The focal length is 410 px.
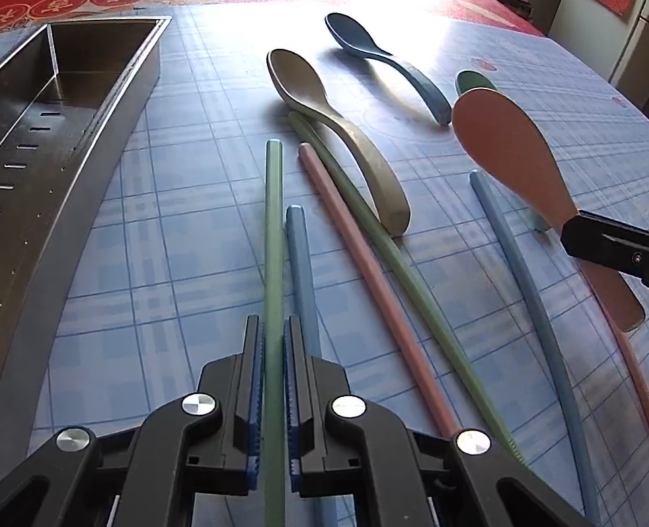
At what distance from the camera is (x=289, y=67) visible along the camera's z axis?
0.764ft

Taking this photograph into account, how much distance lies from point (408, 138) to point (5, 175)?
0.232m

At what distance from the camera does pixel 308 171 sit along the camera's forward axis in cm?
20.0

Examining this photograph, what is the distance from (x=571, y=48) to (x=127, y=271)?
203.8cm

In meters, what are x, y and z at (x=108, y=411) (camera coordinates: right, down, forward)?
(-0.068, 0.050, 0.113)

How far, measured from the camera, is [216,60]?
0.848 ft

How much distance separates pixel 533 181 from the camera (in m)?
0.175

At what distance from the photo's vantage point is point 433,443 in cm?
8.0

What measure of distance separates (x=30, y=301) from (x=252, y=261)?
0.089 meters

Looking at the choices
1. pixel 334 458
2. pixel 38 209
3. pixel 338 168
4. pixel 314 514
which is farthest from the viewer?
pixel 338 168

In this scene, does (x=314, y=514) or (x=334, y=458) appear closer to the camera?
(x=334, y=458)

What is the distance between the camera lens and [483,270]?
18.6 centimetres

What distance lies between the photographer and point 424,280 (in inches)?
6.88

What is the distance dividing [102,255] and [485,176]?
21.4 centimetres

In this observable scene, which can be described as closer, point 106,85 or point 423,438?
point 423,438

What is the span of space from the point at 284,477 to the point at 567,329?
14.9 centimetres

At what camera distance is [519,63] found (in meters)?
0.396

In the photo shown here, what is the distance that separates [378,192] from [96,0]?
38.5 cm

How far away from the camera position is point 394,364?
14.8cm

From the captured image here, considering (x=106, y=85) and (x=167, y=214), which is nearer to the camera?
(x=167, y=214)

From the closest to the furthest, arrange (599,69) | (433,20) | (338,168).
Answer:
(338,168)
(433,20)
(599,69)

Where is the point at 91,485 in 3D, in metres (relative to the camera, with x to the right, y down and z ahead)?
(-0.041, 0.043, 0.059)

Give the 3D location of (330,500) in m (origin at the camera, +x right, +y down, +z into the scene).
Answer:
(0.004, 0.075, 0.113)
